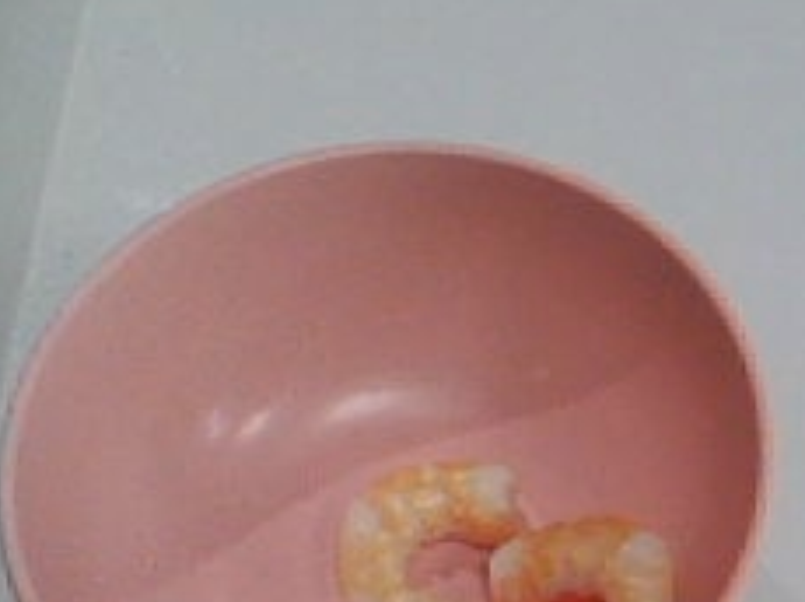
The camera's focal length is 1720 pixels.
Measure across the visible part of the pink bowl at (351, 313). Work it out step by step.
True size ≈ 13.2 cm
Opposite edges: (9, 432), (756, 525)
Apparent size = √((756 − 9)² + (525 − 432)²) = 753 px
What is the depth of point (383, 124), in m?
0.417
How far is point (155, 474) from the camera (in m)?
0.331
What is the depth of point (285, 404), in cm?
35.1
